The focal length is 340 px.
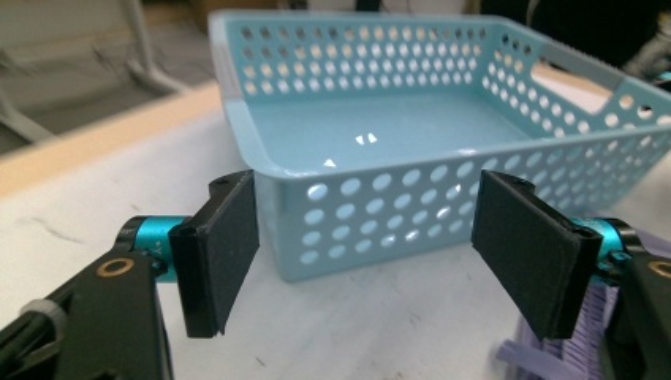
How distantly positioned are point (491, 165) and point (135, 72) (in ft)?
6.270

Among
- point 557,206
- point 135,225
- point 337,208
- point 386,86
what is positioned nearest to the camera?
point 135,225

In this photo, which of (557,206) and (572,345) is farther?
(557,206)

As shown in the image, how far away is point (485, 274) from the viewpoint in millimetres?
208

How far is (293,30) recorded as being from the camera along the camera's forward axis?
0.294 metres

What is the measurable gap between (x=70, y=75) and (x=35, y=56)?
300 mm

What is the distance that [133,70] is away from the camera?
166.7 cm

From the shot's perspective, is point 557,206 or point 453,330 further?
point 557,206

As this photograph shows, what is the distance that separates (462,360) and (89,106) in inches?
70.78

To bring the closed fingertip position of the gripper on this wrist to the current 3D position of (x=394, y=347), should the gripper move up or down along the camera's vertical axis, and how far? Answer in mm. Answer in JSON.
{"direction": "down", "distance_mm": 70}

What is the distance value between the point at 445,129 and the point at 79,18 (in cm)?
168.3

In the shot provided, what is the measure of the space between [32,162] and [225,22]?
0.185 metres

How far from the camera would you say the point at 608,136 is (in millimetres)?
189

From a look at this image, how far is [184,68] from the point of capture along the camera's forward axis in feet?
6.009

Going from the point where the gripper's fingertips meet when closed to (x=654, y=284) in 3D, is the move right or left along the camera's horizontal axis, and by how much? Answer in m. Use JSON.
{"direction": "right", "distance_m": 0.047}

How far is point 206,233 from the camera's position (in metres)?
0.070

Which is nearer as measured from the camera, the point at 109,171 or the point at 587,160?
the point at 587,160

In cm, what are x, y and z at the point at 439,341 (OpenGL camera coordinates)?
(5.2, -7.7, -17.4)

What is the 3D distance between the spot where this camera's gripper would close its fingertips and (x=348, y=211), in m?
0.047

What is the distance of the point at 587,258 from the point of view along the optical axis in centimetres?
6.9

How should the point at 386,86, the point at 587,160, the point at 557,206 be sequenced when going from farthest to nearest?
the point at 386,86
the point at 557,206
the point at 587,160

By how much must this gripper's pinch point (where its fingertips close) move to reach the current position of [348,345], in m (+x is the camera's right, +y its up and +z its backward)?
(-0.003, -0.068, -0.053)

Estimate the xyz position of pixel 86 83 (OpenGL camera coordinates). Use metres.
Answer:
(-1.196, 0.513, -1.633)

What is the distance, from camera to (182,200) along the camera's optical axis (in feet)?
0.746

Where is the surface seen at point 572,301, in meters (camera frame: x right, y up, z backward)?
(0.050, -0.024, -0.072)

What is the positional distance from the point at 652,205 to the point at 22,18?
1.807m

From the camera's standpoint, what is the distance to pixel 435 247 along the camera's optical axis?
214 mm
